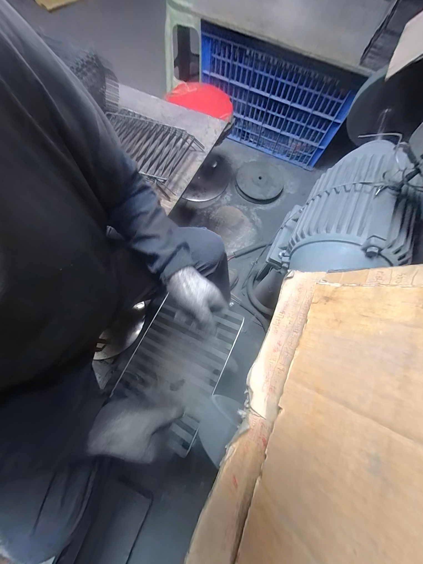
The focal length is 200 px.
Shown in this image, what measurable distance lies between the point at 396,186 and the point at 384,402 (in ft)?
1.190

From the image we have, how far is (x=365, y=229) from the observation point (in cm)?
31.9

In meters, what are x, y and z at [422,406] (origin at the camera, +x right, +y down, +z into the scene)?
(0.126, 0.074, 0.117)

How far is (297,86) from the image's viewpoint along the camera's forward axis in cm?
102.9

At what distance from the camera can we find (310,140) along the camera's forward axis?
4.002ft

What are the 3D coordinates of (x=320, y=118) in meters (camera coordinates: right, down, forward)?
(0.609, -0.913, 1.104)

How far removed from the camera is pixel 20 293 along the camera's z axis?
0.715 ft

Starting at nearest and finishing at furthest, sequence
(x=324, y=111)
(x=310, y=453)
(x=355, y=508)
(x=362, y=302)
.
(x=355, y=508), (x=310, y=453), (x=362, y=302), (x=324, y=111)

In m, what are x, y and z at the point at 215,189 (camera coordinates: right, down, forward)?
(0.026, -0.559, 1.190)

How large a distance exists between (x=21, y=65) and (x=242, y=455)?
16.41 inches

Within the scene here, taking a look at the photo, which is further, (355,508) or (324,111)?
(324,111)

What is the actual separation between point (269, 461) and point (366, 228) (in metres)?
0.348

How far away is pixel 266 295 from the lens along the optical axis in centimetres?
91.1

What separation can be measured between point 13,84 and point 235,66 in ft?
4.469

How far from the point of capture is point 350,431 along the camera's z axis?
0.137 meters

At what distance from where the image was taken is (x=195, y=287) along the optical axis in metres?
0.375

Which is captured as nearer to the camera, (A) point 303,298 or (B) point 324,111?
(A) point 303,298

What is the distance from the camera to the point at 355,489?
0.123 meters

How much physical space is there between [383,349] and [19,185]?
33.8cm

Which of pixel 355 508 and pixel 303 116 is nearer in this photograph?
pixel 355 508

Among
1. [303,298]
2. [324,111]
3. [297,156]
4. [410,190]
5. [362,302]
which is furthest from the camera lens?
[297,156]

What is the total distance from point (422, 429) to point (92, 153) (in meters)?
0.405

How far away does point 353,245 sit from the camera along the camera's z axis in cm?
32.1
